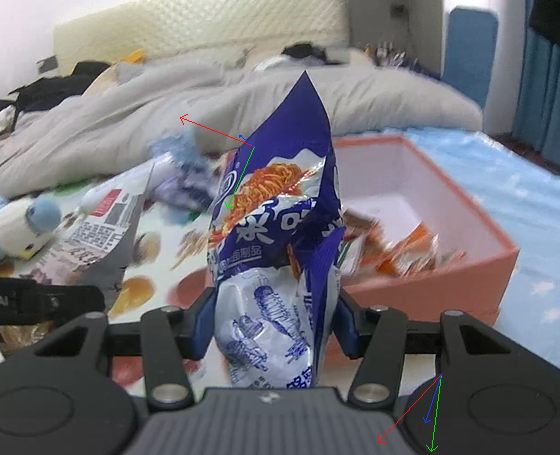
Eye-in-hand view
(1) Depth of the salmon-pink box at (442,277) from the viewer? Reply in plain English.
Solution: The camera is separated from the salmon-pink box at (442,277) by 28.2 cm.
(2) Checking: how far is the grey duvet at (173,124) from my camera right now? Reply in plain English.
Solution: The picture puts the grey duvet at (173,124) at a depth of 77.9 cm.
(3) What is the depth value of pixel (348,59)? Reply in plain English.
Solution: The depth of pixel (348,59) is 155.3 cm.
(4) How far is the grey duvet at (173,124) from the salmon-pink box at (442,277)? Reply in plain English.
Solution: The distance separating the grey duvet at (173,124) and the salmon-pink box at (442,277) is roughly 70.3 cm.
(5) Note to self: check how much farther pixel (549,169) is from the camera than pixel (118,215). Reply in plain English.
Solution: The additional distance from the camera to pixel (549,169), beyond pixel (118,215), is 150.8 cm.
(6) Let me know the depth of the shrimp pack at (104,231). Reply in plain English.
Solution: The distance from the camera to the shrimp pack at (104,231) is 18.7 cm.
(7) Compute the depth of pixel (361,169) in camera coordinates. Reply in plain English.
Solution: Pixel (361,169) sits 58.8 cm from the camera.
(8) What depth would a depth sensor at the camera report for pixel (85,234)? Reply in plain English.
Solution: Pixel (85,234) is at a depth of 19.1 cm.
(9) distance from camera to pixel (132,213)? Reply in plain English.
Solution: Looking through the camera, pixel (132,213) is about 18.7 cm away.
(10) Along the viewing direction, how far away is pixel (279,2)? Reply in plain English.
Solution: In camera coordinates, pixel (279,2) has a depth of 170.1 cm.
